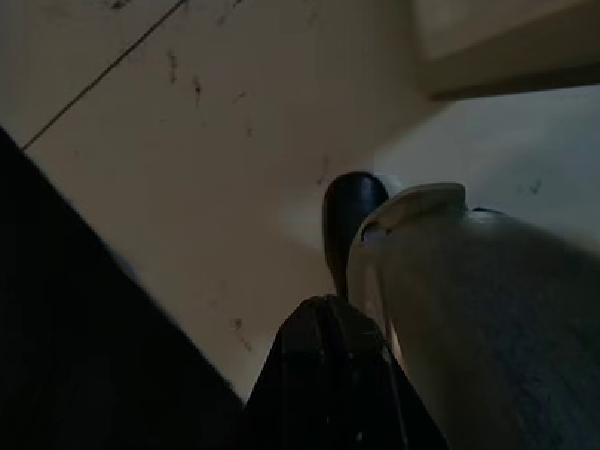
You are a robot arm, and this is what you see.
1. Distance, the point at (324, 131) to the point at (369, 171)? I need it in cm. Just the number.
6.1
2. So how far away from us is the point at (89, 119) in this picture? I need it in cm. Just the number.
58.7
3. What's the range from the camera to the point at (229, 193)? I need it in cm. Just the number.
60.5
